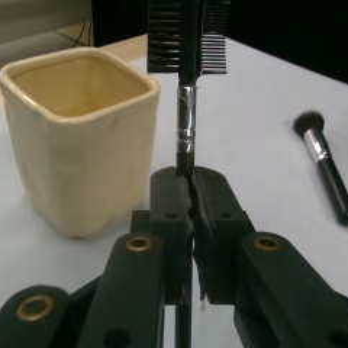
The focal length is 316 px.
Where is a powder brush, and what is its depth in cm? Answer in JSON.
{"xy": [326, 167], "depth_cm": 31.8}
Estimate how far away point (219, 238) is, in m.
0.077
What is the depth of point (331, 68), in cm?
87.6
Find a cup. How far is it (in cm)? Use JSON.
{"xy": [80, 136], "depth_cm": 16.8}
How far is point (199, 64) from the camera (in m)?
0.087
